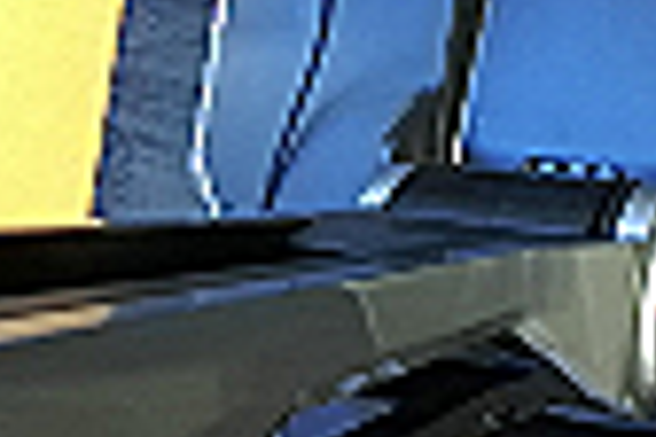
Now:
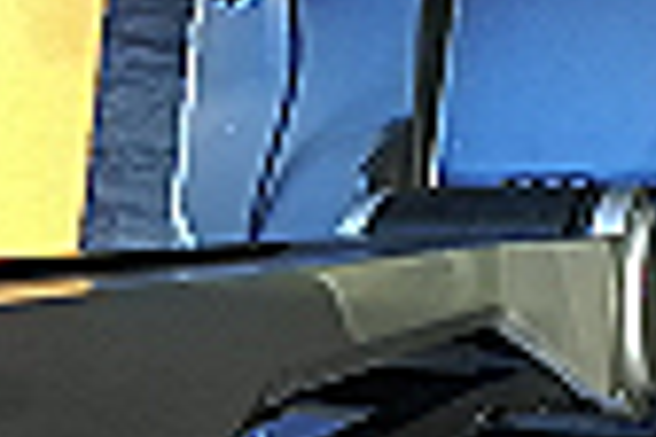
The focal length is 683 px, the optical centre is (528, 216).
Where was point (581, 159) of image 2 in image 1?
[610, 147]
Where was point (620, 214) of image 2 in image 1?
[647, 216]
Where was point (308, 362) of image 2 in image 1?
[331, 375]
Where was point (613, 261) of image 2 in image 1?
[635, 266]
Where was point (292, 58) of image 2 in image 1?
[324, 12]
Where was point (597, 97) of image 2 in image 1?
[632, 85]
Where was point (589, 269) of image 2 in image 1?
[610, 276]
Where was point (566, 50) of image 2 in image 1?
[604, 33]
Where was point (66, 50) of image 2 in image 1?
out of view
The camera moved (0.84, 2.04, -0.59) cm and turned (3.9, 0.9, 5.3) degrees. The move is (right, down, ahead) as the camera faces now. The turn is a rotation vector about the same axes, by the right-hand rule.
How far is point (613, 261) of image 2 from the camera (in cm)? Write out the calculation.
Same point in image 1: (635, 266)
Lens distortion: small
With the camera's turn undone = (635, 266) rotated by (-3.9, -0.9, -5.3) degrees = (631, 303)
Disparity in y = 303 - 261 = 42 px
Pixels from centre = 303 - 216 = 87 px
Depth = (focal length * move down - pixels from centre * move ahead) / disparity = (683 * 2.04 - 87 * (-0.59)) / 42 = (1393.32 - (-51.33)) / 42 = 1444.65 / 42 = 34.4 cm
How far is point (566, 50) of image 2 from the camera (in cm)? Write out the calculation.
Same point in image 1: (604, 33)
Lens distortion: small
With the camera's turn undone = (604, 33) rotated by (-3.9, -0.9, -5.3) degrees = (577, 77)
Disparity in y = 77 - 50 = 27 px
Pixels from centre = 77 - 216 = -139 px
Depth = (focal length * move down - pixels from centre * move ahead) / disparity = (683 * 2.04 - (-139) * (-0.59)) / 27 = (1393.32 - 82.01) / 27 = 1311.31 / 27 = 48.6 cm
